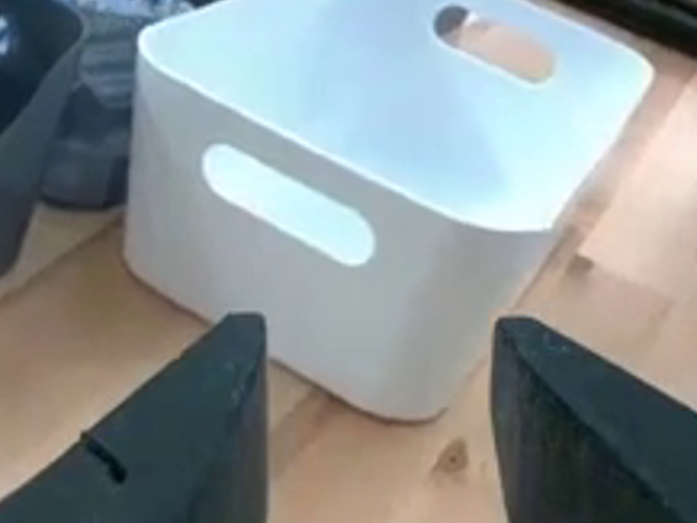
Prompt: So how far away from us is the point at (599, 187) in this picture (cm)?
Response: 50.0

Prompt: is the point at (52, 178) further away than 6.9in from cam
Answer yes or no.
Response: Yes

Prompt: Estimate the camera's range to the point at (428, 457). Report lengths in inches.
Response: 12.7

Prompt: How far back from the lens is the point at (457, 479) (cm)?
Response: 31.9

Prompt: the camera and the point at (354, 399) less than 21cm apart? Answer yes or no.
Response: No

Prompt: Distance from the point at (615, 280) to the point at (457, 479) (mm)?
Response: 151

